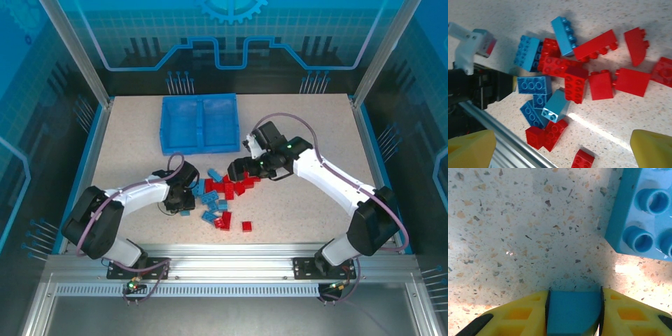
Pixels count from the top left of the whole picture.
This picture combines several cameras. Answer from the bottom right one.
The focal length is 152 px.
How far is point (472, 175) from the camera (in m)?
0.07
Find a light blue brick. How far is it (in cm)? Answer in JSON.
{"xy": [573, 316], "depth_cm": 7.4}
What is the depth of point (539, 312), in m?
0.07
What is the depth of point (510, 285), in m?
0.09
